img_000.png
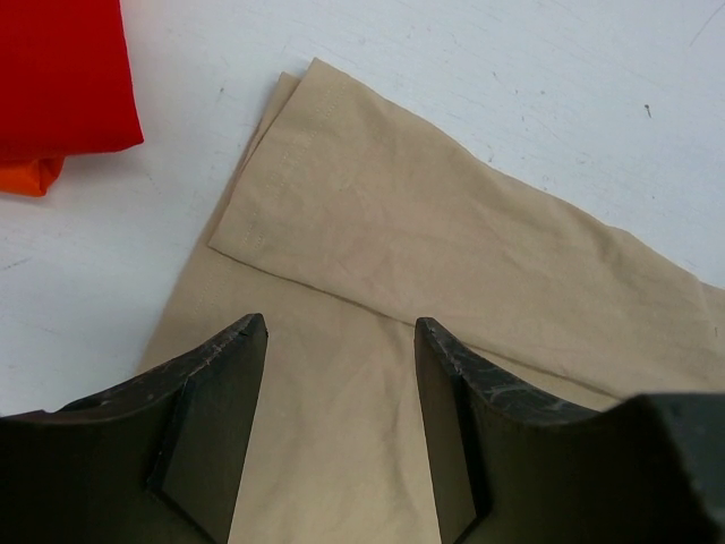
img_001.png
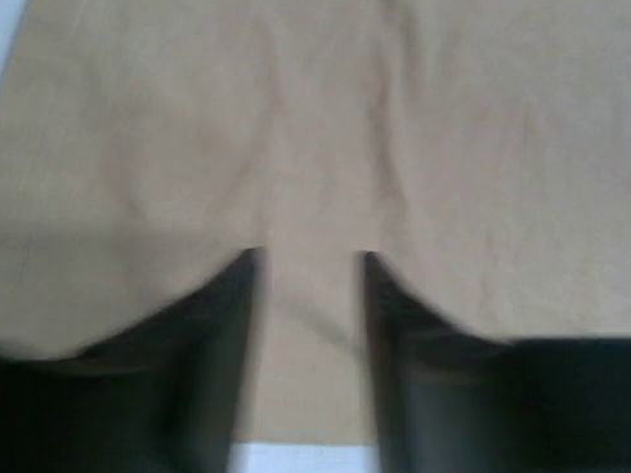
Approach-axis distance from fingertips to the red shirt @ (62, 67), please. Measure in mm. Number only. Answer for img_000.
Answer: 99
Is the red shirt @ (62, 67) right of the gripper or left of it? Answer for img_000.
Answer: left
